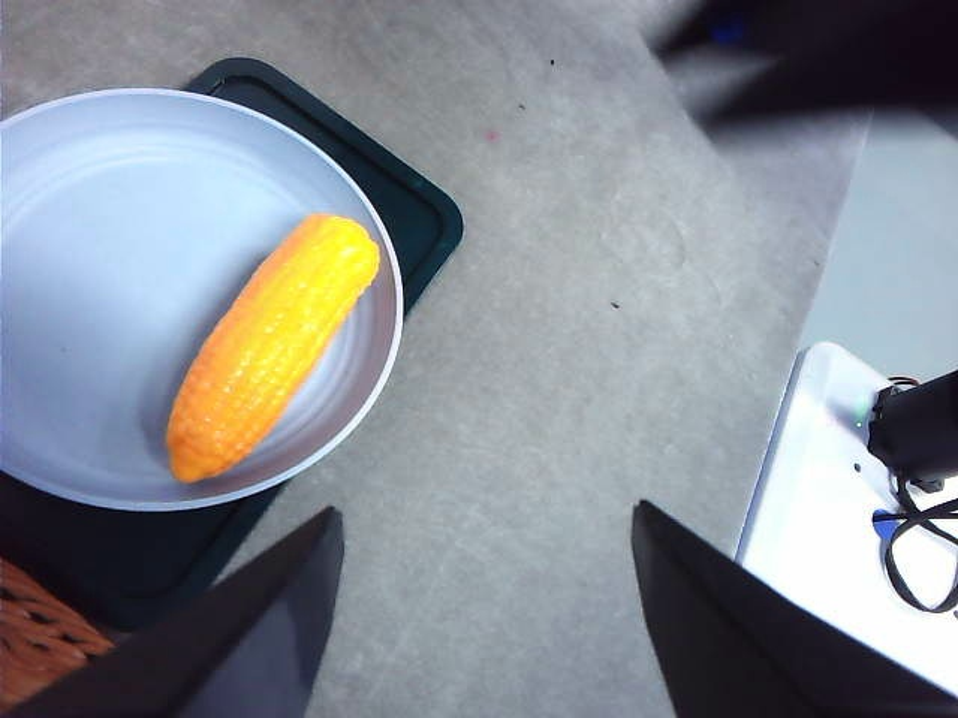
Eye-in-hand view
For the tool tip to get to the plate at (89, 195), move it 19.2cm to the left, 3.1cm up and 22.7cm forward.
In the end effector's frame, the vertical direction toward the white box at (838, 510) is down.
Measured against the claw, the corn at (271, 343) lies left.
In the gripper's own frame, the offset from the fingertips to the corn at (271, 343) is 9.4cm to the left, 2.4cm down and 16.8cm forward.
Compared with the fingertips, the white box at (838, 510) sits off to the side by 21.7cm to the right.
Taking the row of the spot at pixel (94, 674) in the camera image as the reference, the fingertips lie above it.
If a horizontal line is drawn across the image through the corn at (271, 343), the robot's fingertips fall below it.
